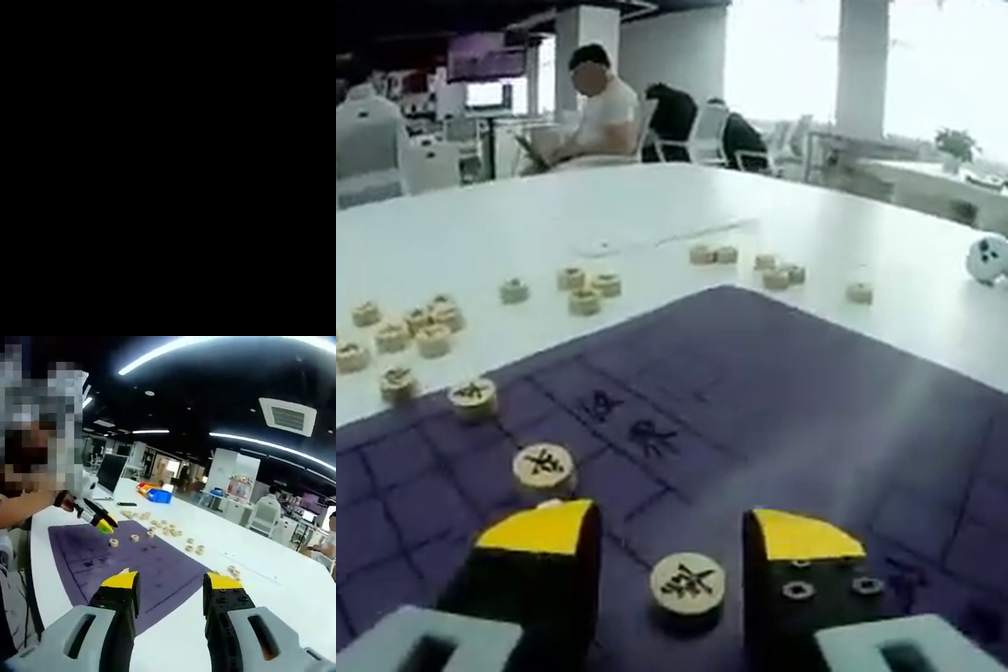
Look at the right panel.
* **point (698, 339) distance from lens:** 324 mm
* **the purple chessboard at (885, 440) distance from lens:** 227 mm
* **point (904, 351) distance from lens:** 315 mm
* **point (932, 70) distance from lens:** 3499 mm
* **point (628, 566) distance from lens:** 159 mm
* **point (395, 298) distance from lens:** 359 mm
